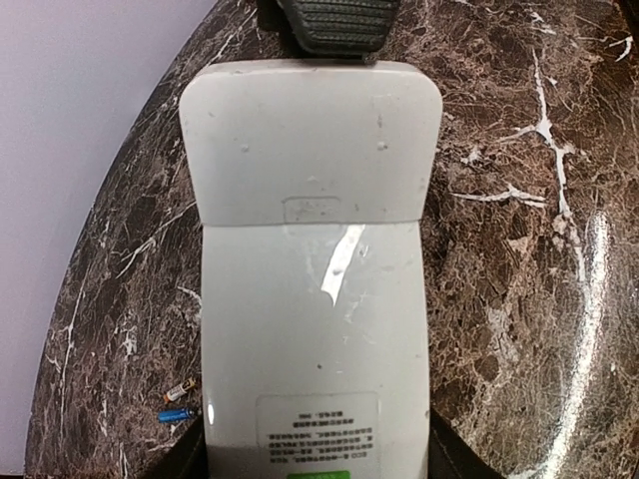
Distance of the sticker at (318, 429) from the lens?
69 mm from the camera.
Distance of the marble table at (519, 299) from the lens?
192 mm from the camera.
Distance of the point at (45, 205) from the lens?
437 mm from the camera.
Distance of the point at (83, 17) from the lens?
407 mm from the camera.
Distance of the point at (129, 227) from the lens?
404 mm from the camera.
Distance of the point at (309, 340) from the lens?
75 mm from the camera.
